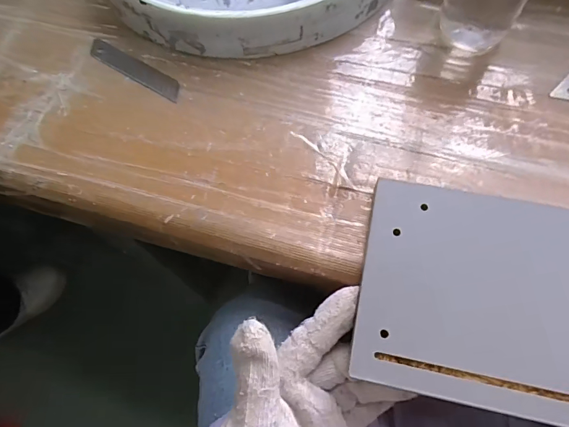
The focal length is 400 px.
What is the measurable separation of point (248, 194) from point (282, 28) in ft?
0.448

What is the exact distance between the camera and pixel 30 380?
92.4 cm

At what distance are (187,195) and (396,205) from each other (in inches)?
5.71

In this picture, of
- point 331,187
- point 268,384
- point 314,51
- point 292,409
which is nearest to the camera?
point 268,384

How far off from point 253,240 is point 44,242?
0.865m

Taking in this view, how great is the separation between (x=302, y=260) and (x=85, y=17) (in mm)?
295

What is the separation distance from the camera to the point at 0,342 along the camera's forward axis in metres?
0.918

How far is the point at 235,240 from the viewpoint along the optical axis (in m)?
0.275

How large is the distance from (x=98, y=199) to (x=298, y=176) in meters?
0.144

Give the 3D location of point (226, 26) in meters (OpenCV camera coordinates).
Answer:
(-0.045, -0.145, 0.312)

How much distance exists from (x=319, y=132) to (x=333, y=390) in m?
0.180

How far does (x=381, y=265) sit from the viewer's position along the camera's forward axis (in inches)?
9.91

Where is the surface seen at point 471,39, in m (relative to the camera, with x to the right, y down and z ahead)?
(0.155, -0.144, 0.334)

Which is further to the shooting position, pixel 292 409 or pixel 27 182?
pixel 27 182

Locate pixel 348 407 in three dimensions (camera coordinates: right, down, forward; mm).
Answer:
(41, 124, 259)

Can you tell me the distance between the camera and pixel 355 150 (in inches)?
11.69

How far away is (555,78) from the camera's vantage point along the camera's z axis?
31.4 centimetres

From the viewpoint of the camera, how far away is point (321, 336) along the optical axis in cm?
24.2

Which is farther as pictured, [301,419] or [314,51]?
[314,51]

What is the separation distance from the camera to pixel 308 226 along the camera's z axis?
0.276 meters

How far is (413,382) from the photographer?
22.8 cm

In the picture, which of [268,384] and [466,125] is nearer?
[268,384]

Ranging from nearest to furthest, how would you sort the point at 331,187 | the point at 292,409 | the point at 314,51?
the point at 292,409
the point at 331,187
the point at 314,51
